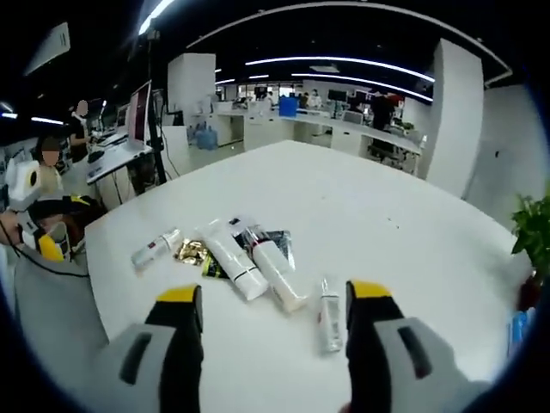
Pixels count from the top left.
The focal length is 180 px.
The estimated depth of the spot at x=248, y=193 from the camera is 51.3 cm.
In this image, the depth of the spot at x=391, y=199 is roughly 51.4 cm.
In this image, the spot at x=394, y=188 is behind the spot at x=198, y=206 by roughly 14.8 cm.
